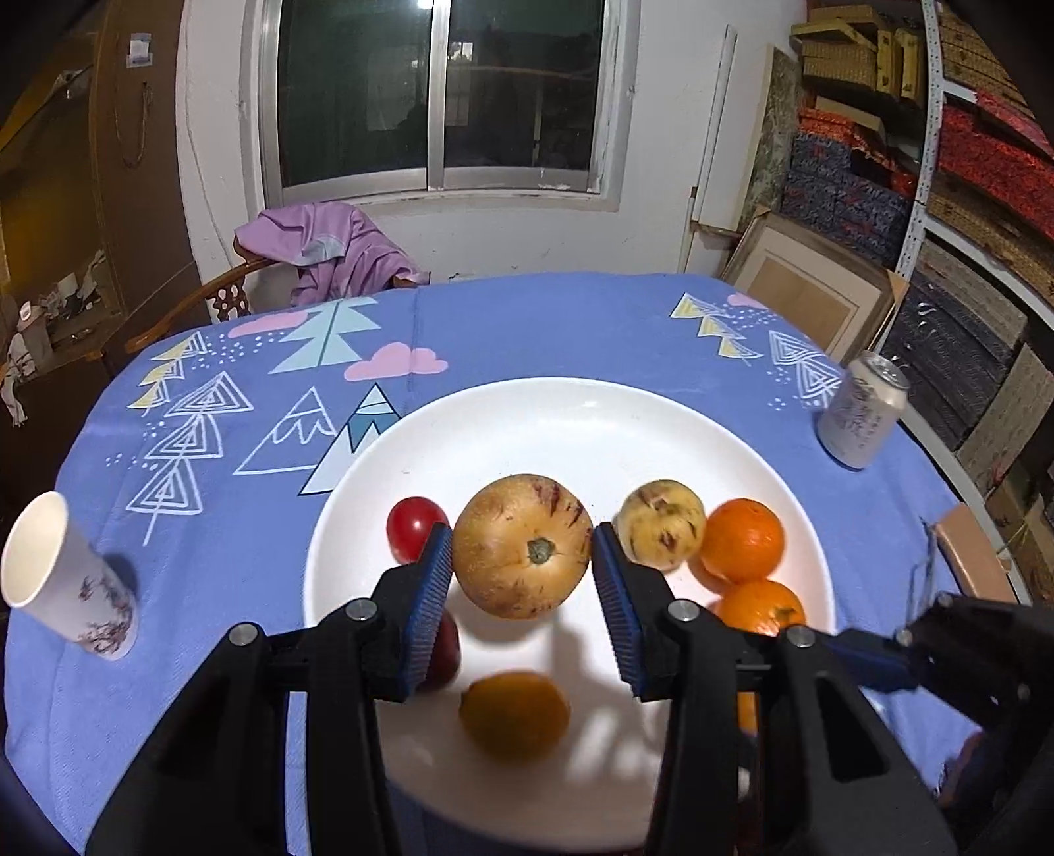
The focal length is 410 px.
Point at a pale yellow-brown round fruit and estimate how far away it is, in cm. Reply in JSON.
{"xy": [524, 547], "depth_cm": 10.8}
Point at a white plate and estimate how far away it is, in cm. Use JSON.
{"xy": [593, 409], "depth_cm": 26.0}
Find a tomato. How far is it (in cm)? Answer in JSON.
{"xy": [417, 527], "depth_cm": 17.5}
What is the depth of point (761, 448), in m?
0.28
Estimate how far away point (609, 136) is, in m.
1.05
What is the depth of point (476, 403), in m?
0.24
